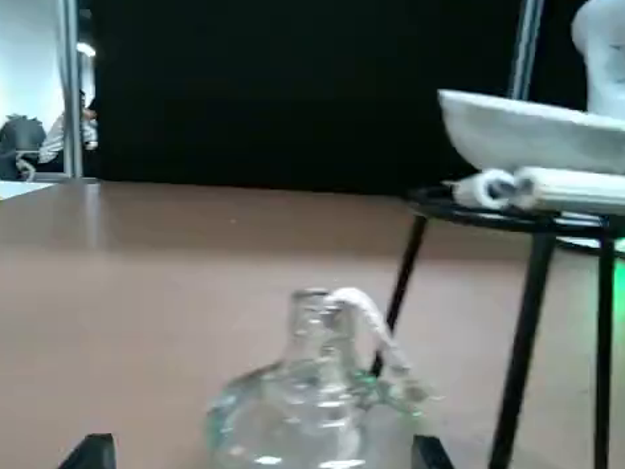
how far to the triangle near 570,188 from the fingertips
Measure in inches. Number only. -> 4.4
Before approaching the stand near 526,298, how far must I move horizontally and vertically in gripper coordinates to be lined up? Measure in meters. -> 0.079 right; 0.044 up
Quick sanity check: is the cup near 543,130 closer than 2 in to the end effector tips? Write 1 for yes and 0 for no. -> 0
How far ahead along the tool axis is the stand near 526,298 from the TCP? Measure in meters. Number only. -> 0.006
